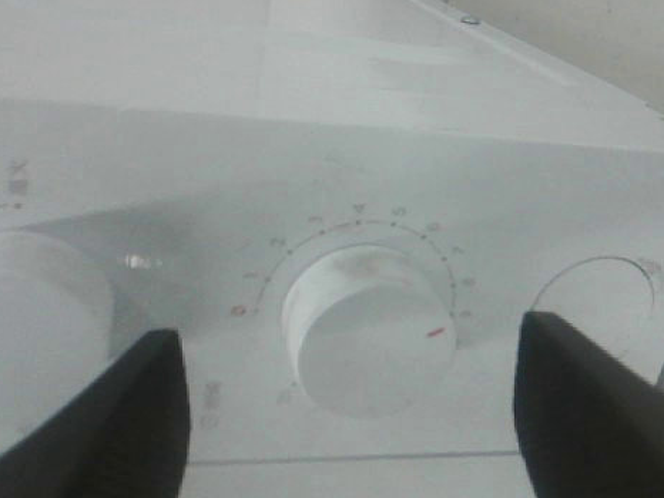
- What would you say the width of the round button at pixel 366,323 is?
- ~3.4 cm.
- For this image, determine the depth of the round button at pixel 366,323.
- ~15.0 cm.
